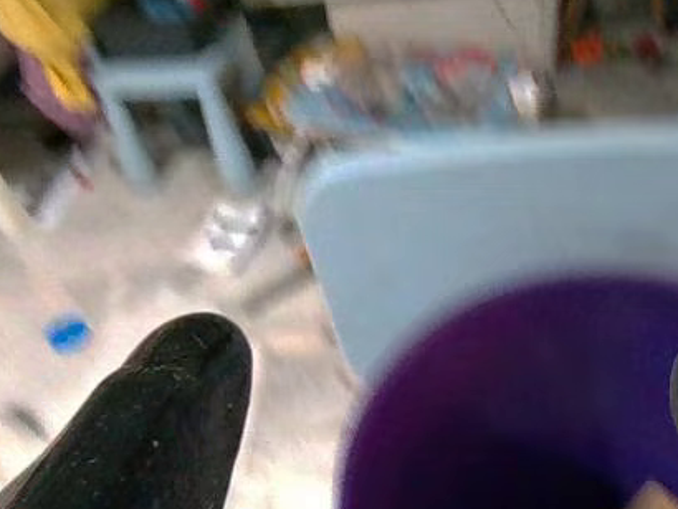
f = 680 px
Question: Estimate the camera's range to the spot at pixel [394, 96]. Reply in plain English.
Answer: Estimated at 136.8 centimeters.

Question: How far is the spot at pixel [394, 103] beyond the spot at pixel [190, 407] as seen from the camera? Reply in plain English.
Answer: By about 127.2 centimeters.

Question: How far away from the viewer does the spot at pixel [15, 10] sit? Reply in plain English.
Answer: Its depth is about 129.7 centimeters.

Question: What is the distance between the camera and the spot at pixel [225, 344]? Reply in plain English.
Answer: It's roughly 9.5 centimeters from the lens.

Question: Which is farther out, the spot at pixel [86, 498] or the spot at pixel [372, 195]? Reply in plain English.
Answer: The more distant is the spot at pixel [372, 195].

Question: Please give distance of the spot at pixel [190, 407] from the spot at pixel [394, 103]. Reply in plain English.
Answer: Around 131.7 centimeters, point to point.

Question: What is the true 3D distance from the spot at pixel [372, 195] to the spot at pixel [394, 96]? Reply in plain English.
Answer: Close to 97.3 centimeters.

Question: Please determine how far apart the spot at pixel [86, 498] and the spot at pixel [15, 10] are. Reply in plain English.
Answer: About 142.3 centimeters.

